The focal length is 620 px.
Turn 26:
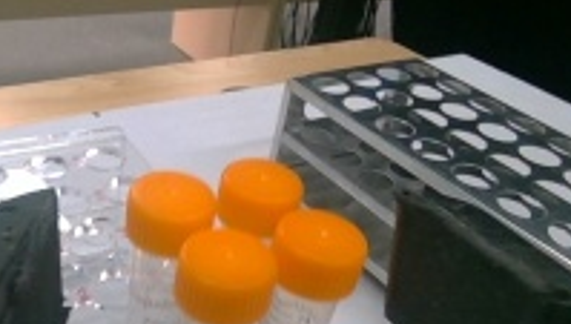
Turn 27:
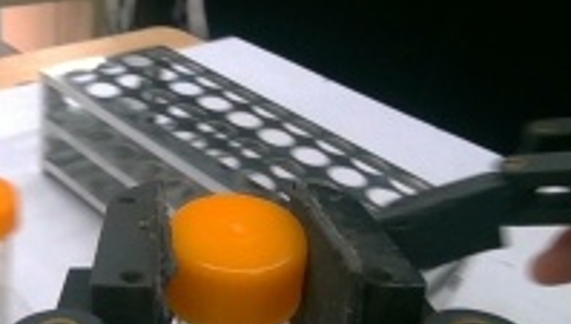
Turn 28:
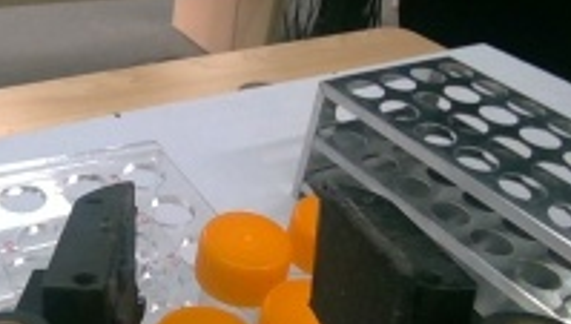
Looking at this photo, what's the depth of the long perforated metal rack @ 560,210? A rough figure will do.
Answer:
Close to 271 mm.
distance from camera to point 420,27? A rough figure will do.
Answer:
Roughly 1559 mm from the viewpoint.
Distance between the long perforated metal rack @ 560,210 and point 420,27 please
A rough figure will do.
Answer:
About 1343 mm apart.
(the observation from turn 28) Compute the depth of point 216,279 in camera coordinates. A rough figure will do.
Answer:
Its depth is about 131 mm.
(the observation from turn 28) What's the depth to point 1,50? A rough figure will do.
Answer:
I'd say 1934 mm.
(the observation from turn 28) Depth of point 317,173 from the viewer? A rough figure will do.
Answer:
Somewhere near 353 mm.
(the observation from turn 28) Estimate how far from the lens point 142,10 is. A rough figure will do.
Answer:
2441 mm, roughly.
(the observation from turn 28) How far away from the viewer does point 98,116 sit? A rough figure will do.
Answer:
It's roughly 439 mm from the lens.
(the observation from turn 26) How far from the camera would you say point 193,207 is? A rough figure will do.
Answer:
That's 139 mm.
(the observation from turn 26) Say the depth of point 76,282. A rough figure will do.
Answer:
Around 181 mm.
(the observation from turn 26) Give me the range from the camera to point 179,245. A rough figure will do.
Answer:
It's about 137 mm away.
